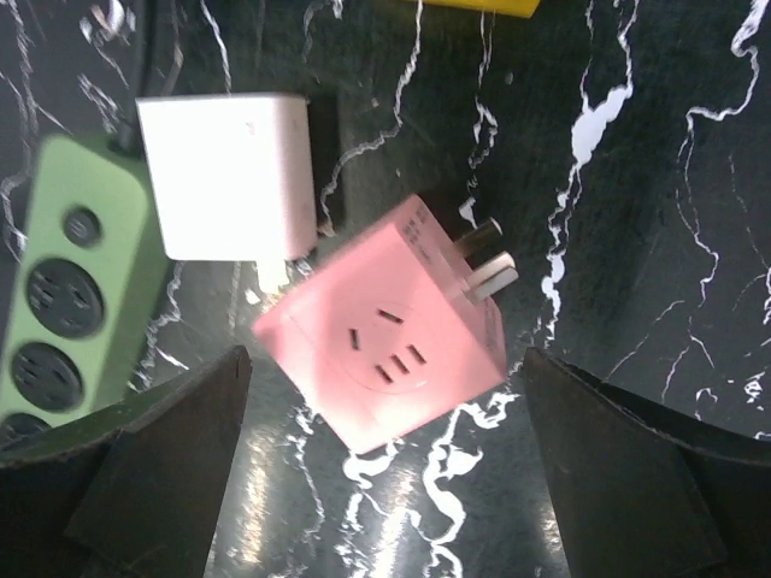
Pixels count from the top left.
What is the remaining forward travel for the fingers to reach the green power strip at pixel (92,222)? 5.5 centimeters
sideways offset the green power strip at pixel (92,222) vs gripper 11.2 centimeters left
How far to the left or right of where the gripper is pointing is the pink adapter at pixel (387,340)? 0.1 centimeters right
